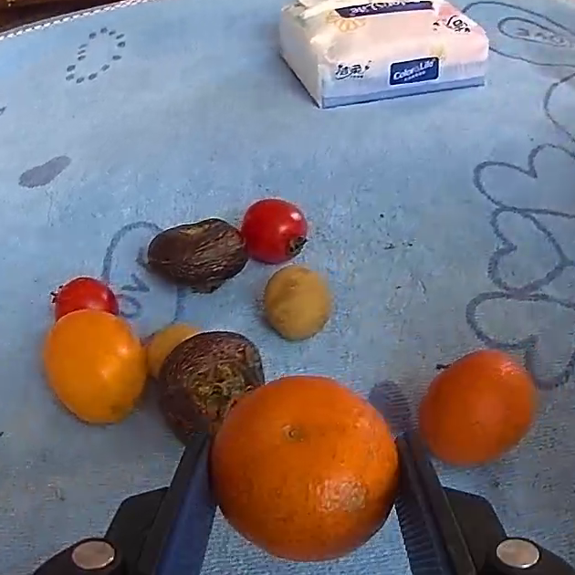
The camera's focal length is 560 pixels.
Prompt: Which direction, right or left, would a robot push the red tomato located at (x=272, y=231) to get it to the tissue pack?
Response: Right

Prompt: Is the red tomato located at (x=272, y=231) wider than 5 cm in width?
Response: Nope

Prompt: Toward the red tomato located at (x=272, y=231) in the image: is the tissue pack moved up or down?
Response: Down

